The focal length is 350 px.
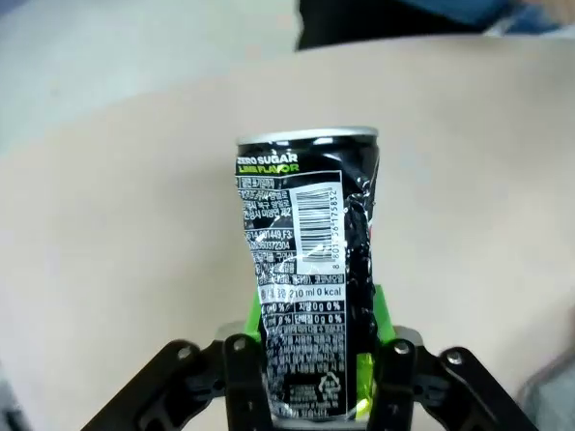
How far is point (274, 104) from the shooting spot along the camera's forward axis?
0.827 feet

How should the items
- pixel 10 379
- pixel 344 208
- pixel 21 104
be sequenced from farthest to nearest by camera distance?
pixel 21 104 → pixel 10 379 → pixel 344 208

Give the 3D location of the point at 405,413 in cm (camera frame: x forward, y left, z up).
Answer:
(7.6, -3.0, -5.0)

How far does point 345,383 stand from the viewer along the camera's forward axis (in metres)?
0.11

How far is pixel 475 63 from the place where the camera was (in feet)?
0.85

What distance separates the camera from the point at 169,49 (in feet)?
3.60

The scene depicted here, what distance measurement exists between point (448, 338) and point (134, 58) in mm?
1264

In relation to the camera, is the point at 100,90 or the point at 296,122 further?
the point at 100,90

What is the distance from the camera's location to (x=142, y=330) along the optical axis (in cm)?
25.1

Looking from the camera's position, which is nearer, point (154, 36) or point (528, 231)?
point (528, 231)

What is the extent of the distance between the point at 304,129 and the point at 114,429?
0.23 m

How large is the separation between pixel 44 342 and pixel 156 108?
0.742 feet

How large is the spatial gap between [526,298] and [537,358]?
0.07 meters

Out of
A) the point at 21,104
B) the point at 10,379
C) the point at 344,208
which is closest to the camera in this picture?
the point at 344,208

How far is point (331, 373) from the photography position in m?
0.11

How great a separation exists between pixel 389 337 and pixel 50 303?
0.28m

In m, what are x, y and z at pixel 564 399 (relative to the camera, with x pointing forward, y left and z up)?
(0.214, -0.254, -0.168)

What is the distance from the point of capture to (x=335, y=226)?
0.11 metres

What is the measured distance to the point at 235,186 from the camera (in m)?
0.25

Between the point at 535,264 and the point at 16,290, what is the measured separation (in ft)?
1.57

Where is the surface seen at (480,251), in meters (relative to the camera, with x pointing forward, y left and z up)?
(0.266, -0.164, -0.030)

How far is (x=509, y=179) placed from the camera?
266 mm

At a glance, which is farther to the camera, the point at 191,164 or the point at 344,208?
the point at 191,164
